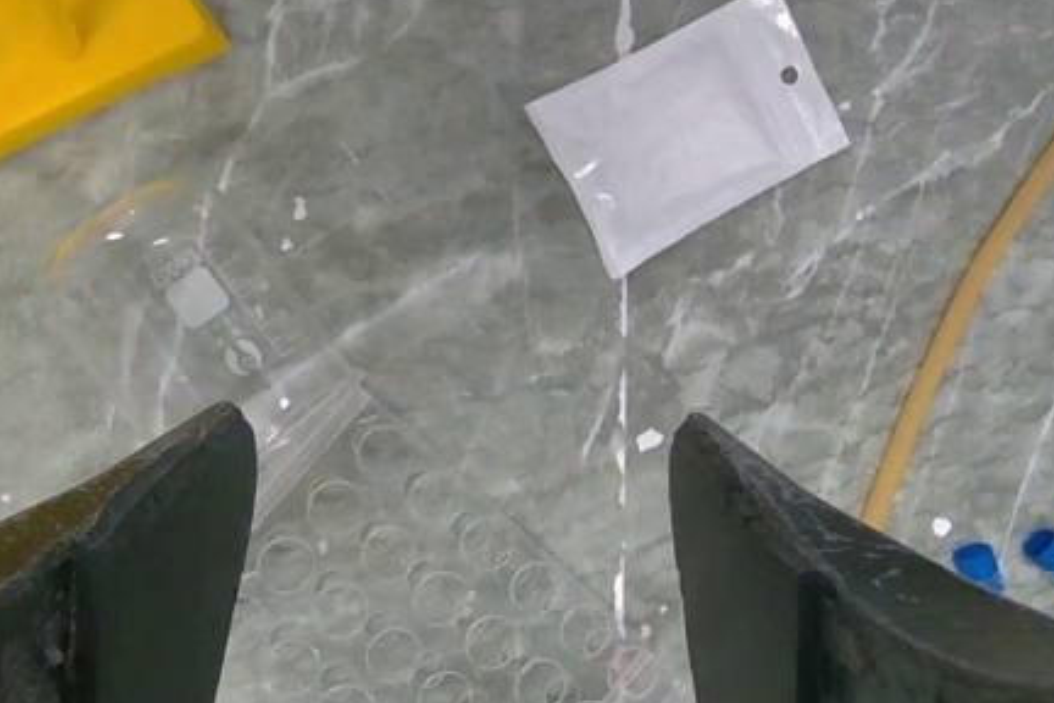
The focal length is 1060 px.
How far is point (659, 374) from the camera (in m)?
0.33
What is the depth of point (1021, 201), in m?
0.36
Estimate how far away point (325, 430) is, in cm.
30.6
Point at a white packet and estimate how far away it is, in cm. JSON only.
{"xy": [701, 120], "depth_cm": 33.1}
